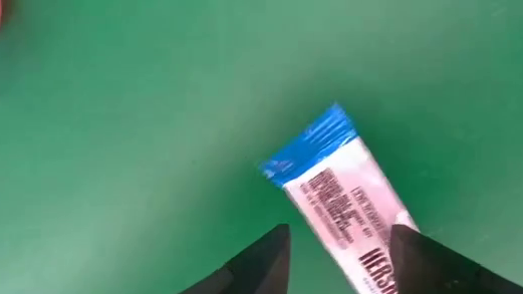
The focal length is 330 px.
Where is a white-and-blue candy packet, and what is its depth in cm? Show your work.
Location: (330, 186)
Edge pixels: (333, 258), (404, 207)
Span in the image = √((404 - 333)² + (258 - 207)²) = 87 px
Real span ≈ 3.0 cm
Depth = focal length · real span / span in the image = 330 · 3.0 / 87 = 11.4 cm
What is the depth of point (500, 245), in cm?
12.0
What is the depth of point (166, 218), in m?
0.119
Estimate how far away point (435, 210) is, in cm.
11.8
